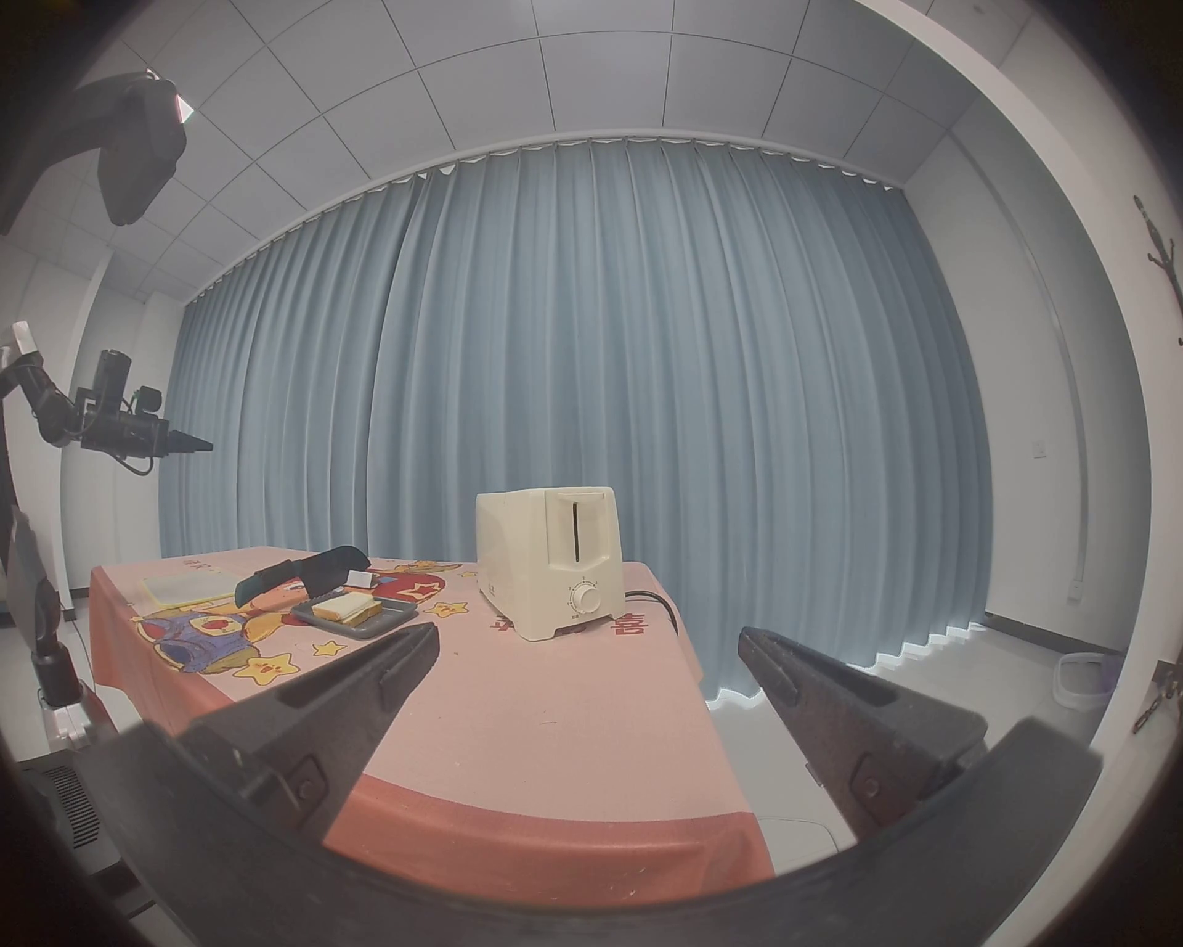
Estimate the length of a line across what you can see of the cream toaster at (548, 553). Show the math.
Physical span ≈ 15.5 cm
Opposite edges: (544, 488), (554, 634)
Apparent span = √((554 − 544)² + (634 − 488)²) = 146 px
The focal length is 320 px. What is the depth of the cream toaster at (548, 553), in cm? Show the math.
Depth = focal length × physical span ÷ apparent span = 320 × 15.5 ÷ 146 = 34.0 cm
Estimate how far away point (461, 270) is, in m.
1.28
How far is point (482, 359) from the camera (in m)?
1.26
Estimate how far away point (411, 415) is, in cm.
124.1
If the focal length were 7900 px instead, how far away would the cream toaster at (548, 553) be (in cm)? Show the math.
Depth = focal length × physical span ÷ apparent span = 7900 × 15.5 ÷ 146 = 838.7 cm
